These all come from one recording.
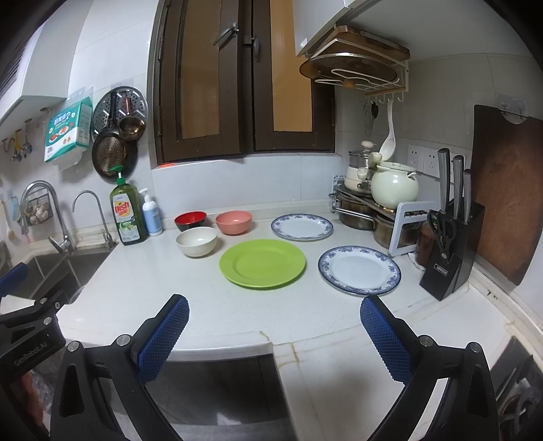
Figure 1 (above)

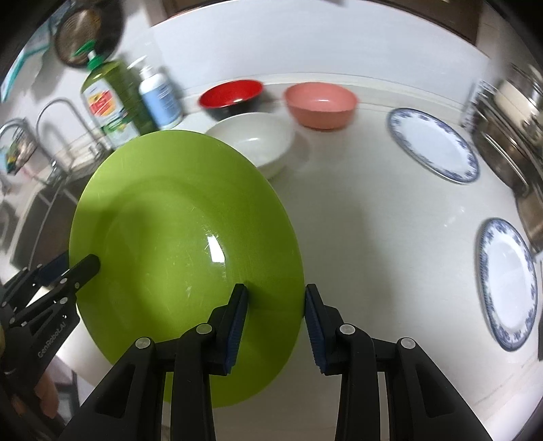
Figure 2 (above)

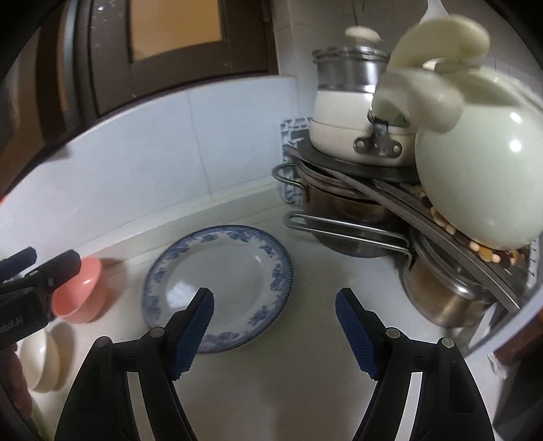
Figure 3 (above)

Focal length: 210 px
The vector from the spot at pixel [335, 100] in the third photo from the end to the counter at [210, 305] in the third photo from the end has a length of 859 mm.
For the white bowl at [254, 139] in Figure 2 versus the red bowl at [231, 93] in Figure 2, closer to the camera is the white bowl.
